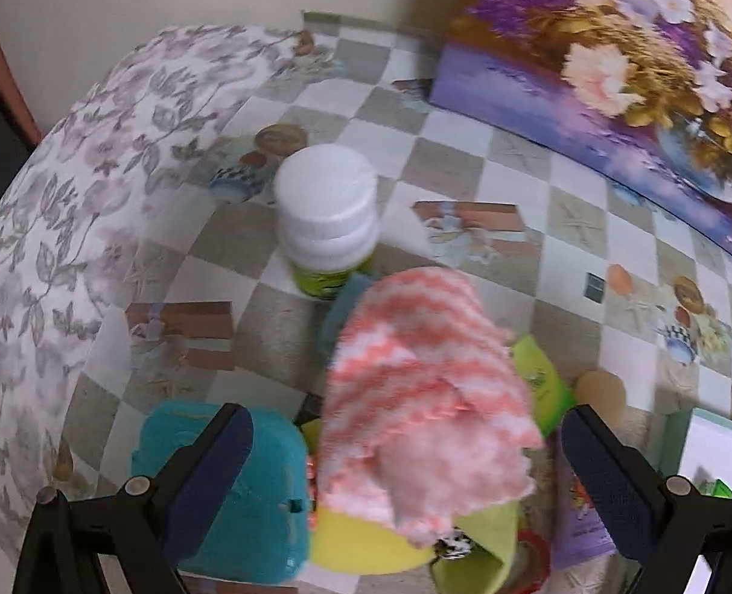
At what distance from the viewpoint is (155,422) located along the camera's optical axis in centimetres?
14.0

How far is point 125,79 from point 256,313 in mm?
425

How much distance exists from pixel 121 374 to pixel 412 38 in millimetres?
422

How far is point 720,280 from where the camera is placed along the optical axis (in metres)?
0.279

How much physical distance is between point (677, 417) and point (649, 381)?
42mm

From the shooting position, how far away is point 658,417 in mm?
226

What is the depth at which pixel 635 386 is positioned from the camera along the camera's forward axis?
0.778 feet

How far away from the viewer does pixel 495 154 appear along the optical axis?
31.9cm

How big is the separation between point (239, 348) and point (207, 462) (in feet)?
0.557

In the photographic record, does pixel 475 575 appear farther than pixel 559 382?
No

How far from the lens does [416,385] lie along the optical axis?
0.577 feet

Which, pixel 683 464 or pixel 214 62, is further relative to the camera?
pixel 214 62

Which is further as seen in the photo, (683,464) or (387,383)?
(683,464)

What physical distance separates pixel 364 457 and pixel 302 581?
12.1cm

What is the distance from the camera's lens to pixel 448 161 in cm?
31.1

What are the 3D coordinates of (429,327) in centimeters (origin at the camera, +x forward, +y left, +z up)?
(16.9, -2.9, -1.4)

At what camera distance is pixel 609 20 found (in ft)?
0.671

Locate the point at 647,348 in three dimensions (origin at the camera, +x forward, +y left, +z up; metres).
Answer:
(0.250, -0.242, -0.045)

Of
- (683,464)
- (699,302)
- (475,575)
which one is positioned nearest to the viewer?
(475,575)

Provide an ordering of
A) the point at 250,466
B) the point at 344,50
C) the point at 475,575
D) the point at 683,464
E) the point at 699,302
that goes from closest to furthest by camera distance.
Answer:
the point at 250,466 → the point at 475,575 → the point at 683,464 → the point at 699,302 → the point at 344,50

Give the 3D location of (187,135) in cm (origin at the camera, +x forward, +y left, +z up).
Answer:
(31.7, 18.3, 16.1)

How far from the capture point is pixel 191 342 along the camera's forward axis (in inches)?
9.50

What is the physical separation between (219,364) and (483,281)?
0.200 meters
